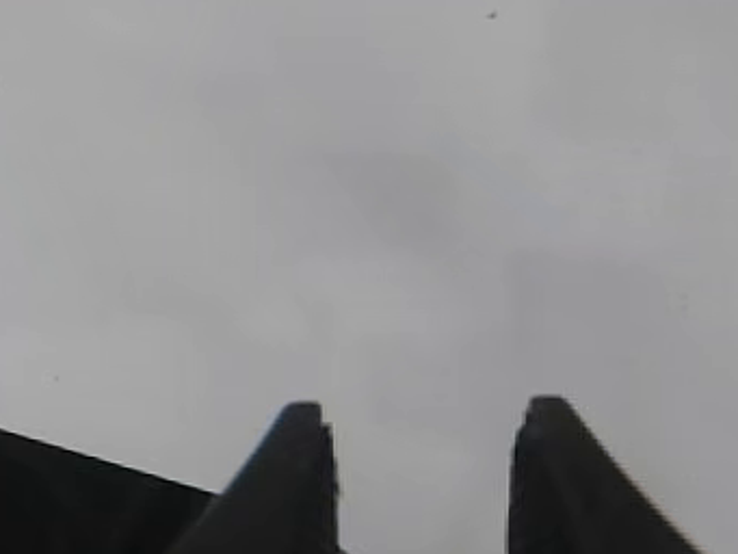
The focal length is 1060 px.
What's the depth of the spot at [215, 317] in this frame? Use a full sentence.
The estimated depth of the spot at [215, 317] from the camera is 0.243 m.
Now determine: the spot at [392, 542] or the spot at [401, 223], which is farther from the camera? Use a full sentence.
Ranking the spot at [392, 542] and the spot at [401, 223] by depth, the farther comes out as the spot at [392, 542].
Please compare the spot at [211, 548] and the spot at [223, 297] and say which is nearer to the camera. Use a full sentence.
The nearer to the camera, of the spot at [211, 548] and the spot at [223, 297], is the spot at [211, 548].
